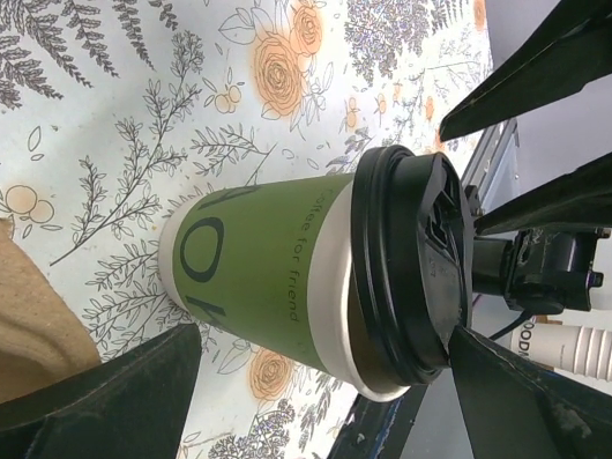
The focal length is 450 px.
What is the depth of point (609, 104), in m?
0.59
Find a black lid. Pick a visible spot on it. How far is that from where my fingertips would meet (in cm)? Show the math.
Where the fingertips would meet: pixel (325, 336), depth ≈ 14.9 cm
Black lid: pixel (411, 216), depth ≈ 13.3 cm
Forward = object depth − fingertip depth = 13.3 − 14.9 = -1.6 cm
Right of the fingertips ≈ 2.6 cm
Down from the fingertips ≈ -3.7 cm
Total distance = √(forward² + right² + down²) = √((-1.6)² + 2.6² + (-3.7)²) = 4.8 cm
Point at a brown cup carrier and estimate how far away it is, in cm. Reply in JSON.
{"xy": [29, 341], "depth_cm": 10.0}
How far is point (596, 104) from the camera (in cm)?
59.5
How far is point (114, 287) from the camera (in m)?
0.19
